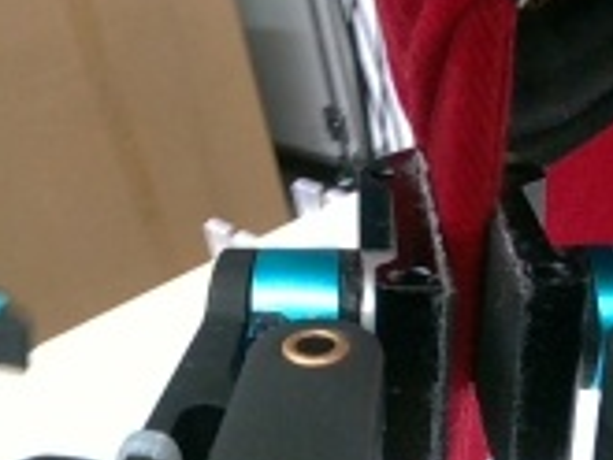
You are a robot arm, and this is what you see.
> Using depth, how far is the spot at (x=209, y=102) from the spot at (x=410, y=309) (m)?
Around 1.941 meters, point to point.
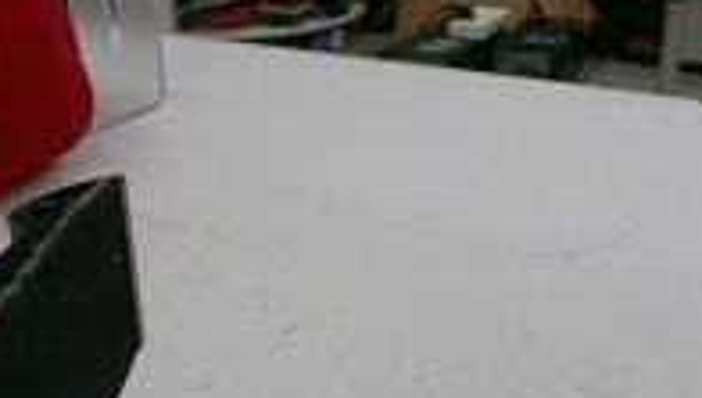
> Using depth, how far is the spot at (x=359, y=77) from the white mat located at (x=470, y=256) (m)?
Around 0.233 meters, point to point.
